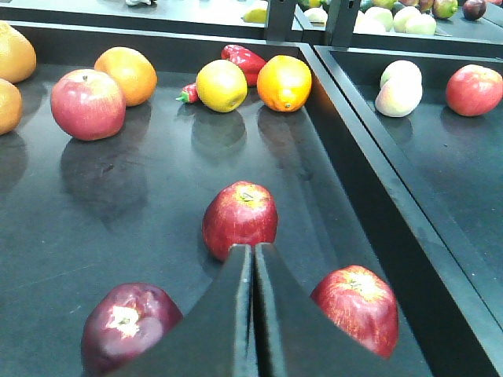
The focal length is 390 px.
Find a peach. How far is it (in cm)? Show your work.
Location: (396, 87)
Edge pixels: (380, 92), (418, 103)
Size in the image = √((418 - 380)² + (103 - 92)²) = 40 px
Physical size ≈ 6.9 cm
Depth = focal length × physical size / size in the image = 390 × 6.9 / 40 = 67.3 cm
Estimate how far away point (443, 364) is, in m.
0.322
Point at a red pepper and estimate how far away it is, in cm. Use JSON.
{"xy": [243, 59], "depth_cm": 72.1}
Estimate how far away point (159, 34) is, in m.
0.746
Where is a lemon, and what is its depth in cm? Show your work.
Location: (221, 86)
Edge pixels: (202, 67), (240, 104)
Size in the image = √((240 - 202)² + (104 - 67)²) = 53 px
Physical size ≈ 8.4 cm
Depth = focal length × physical size / size in the image = 390 × 8.4 / 53 = 61.8 cm
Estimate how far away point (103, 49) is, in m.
0.743
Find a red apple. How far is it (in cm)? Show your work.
Location: (240, 218)
Edge pixels: (202, 232), (275, 204)
Size in the image = √((275 - 202)² + (232 - 204)²) = 78 px
Physical size ≈ 7.9 cm
Depth = focal length × physical size / size in the image = 390 × 7.9 / 78 = 39.5 cm
